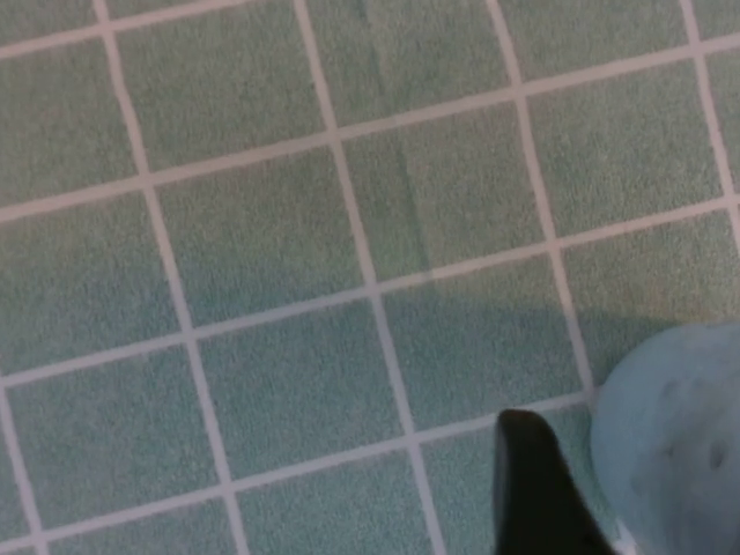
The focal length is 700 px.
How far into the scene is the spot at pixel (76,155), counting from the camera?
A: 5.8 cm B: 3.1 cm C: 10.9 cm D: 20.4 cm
D: 20.4 cm
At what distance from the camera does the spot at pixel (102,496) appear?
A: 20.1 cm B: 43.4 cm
A: 20.1 cm
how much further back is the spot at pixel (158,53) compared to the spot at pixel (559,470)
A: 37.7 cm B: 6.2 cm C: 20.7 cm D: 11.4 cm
D: 11.4 cm
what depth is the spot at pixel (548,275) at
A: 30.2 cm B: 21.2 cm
B: 21.2 cm
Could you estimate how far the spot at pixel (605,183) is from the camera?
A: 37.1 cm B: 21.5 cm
B: 21.5 cm
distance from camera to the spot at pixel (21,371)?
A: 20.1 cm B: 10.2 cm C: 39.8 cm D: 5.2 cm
A: 20.1 cm
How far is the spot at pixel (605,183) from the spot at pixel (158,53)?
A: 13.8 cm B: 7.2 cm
A: 13.8 cm
